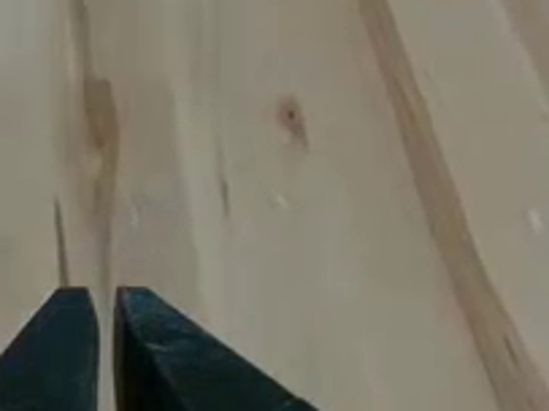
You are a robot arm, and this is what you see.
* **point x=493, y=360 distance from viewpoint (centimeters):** 28.3
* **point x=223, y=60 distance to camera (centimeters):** 32.9
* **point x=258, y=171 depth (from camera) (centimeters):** 30.5
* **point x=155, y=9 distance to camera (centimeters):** 33.9
